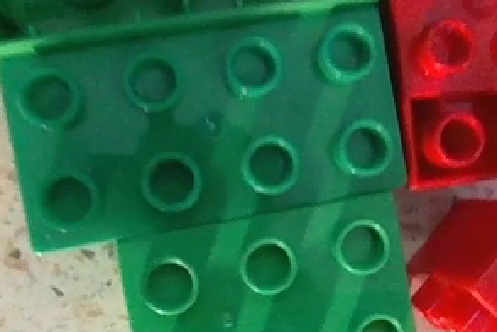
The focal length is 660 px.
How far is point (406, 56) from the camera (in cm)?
11.3
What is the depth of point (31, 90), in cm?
10.2
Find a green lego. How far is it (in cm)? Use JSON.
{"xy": [269, 307], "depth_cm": 10.9}
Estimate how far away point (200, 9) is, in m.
0.112
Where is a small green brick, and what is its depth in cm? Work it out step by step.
Position in the image: (174, 132)
Endpoints: (16, 156), (391, 98)
Span in pixels = √((391 − 16)² + (156 − 98)²) = 379 px
True span ≈ 6.2 cm
Depth = focal length × true span / span in pixels = 660 × 6.2 / 379 = 10.8 cm
